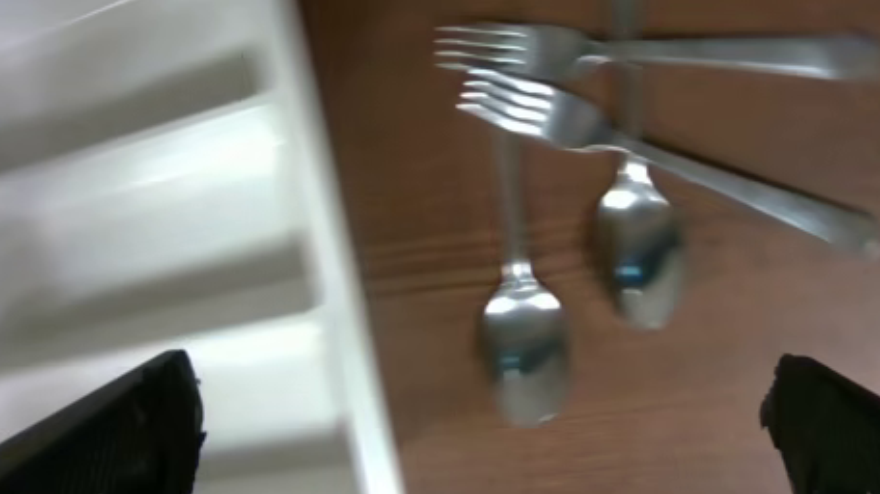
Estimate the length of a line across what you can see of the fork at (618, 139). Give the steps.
Physical span ≈ 19.8 cm
Opposite edges: (463, 84), (878, 231)
Span in pixels = √((878 − 463)² + (231 − 84)²) = 440 px
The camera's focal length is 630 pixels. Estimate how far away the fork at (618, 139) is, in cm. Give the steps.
Distance = focal length × physical span ÷ span in pixels = 630 × 19.8 ÷ 440 = 28.4 cm
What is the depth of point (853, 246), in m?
0.272
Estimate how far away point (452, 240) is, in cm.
31.5
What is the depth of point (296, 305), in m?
0.303
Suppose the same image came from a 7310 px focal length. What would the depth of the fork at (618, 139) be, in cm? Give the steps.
Distance = focal length × physical span ÷ span in pixels = 7310 × 19.8 ÷ 440 = 328.9 cm
